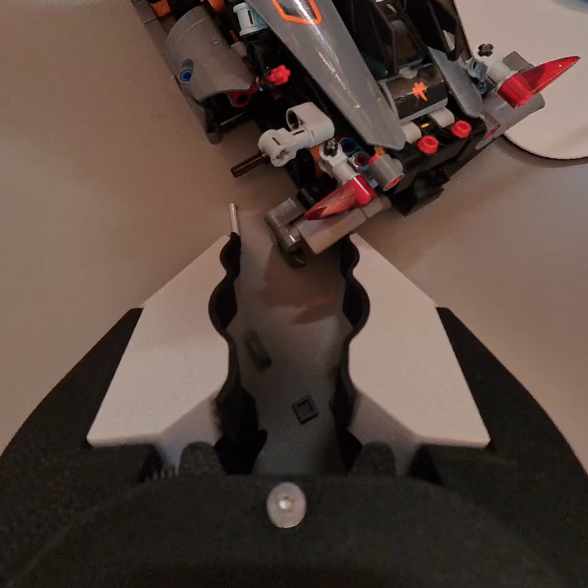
**Question:** Which one is closer up, the spot at pixel (61, 90) or the spot at pixel (526, 352)?
**Answer:** The spot at pixel (526, 352)

**Question:** Which one is closer up, the spot at pixel (454, 102) or the spot at pixel (252, 342)?
**Answer:** The spot at pixel (454, 102)

**Question:** Is the gap between the camera and the spot at pixel (376, 278) smaller than 8.3 cm? Reply YES or NO.
**Answer:** NO

**Question:** Measure the spot at pixel (330, 181) to the spot at pixel (252, 342), straight line. (Unit: centimeters)
**Answer:** Around 7.3 cm

**Question:** Need depth of the spot at pixel (330, 181) from the camera. (Unit: centimeters)
**Answer:** Around 12.4 cm

**Question:** Estimate the camera's range to the spot at pixel (438, 38). (Unit: centimeters)
**Answer:** Around 10.1 cm

**Question:** Estimate, in the real 3D scene, the distance from the spot at pixel (454, 102) to the spot at pixel (61, 90). (Unit: centimeters)
**Answer:** Around 20.3 cm

**Question:** What distance is there between the spot at pixel (376, 278) and the spot at pixel (526, 352)? (Unit: centimeters)
**Answer:** Around 8.1 cm

